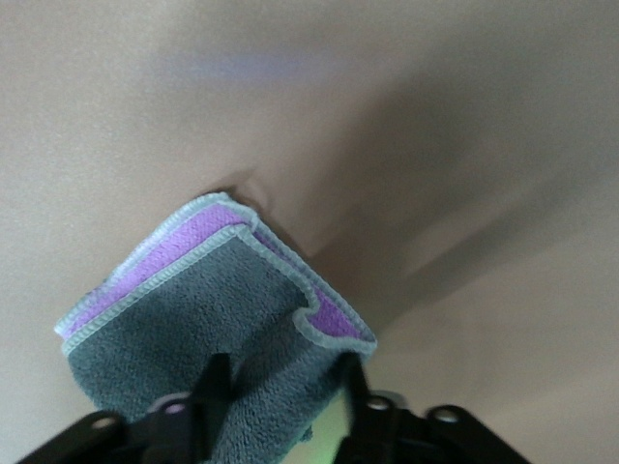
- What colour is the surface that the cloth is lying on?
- The surface is a pale beige.
- What depth would a depth sensor at the camera report for the towel at (184, 318)?
- 0.156 m
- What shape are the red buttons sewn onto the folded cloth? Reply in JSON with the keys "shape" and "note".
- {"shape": null, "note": "The folded cloth has no red buttons on it."}
- For this image, determine the depth of the spot at (183, 441).
- 0.092 m
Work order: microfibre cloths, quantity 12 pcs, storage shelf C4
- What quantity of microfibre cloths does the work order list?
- 12 pcs
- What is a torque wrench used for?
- A torque wrench is used to tighten a bolt or nut to a specific torque.
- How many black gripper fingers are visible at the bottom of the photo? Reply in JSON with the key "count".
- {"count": 2}
